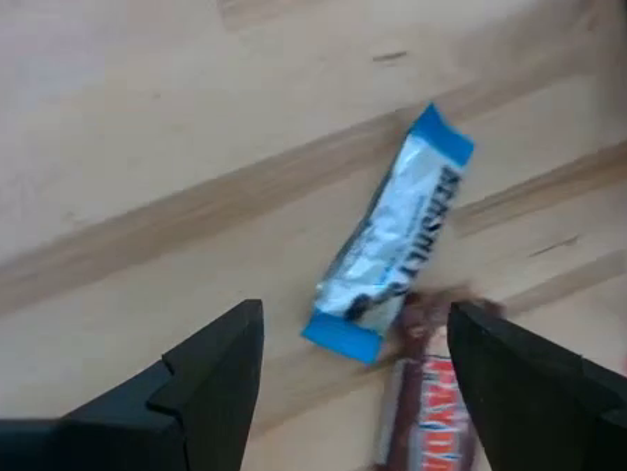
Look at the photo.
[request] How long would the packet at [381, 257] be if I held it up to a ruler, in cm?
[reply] It's about 9.1 cm long.
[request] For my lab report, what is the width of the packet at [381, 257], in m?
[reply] 0.026 m
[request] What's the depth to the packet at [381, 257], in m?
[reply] Looks like 0.161 m.
